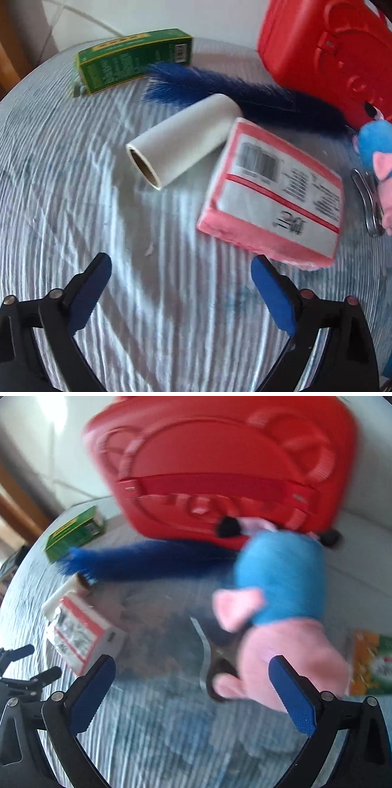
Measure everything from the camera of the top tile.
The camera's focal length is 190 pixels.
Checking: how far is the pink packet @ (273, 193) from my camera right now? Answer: roughly 4.4 in
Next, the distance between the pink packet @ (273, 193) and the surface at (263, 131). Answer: roughly 1.9 in
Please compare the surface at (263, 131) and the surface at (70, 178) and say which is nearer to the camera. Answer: the surface at (263, 131)
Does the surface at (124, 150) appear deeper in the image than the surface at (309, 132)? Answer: no
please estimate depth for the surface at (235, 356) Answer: roughly 4.4 in
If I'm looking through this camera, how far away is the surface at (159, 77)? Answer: roughly 6.6 in
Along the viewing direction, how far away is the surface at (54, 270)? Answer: roughly 4.6 in
